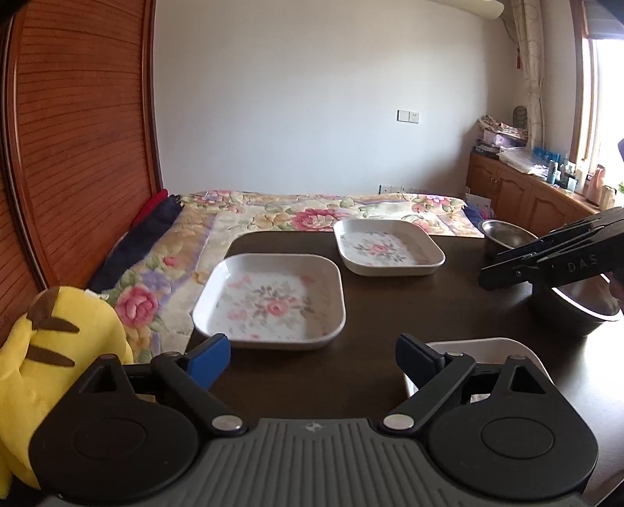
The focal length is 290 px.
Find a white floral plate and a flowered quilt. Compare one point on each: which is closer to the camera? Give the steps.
White floral plate: at (284, 302), depth ≈ 31.5 cm
Flowered quilt: at (155, 296), depth ≈ 64.8 cm
Depths: 31.5 < 64.8
Answer: white floral plate
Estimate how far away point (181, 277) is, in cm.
74.2
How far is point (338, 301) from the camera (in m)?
0.304
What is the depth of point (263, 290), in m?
0.331
